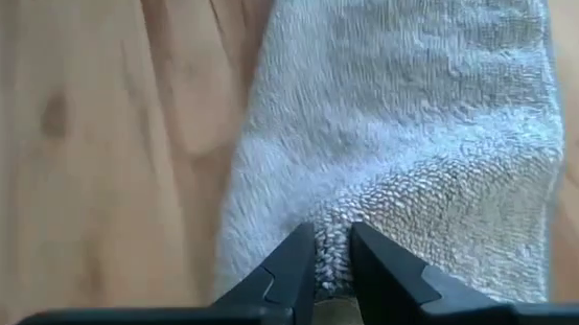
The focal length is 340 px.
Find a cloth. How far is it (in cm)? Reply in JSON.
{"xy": [403, 131], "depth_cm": 16.2}
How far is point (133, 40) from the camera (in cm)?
21.4
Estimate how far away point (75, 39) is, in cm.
22.1
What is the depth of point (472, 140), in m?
0.150
